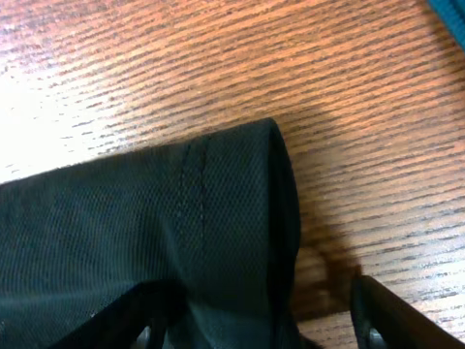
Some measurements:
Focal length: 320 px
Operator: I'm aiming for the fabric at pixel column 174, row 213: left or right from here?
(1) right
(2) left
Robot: 2
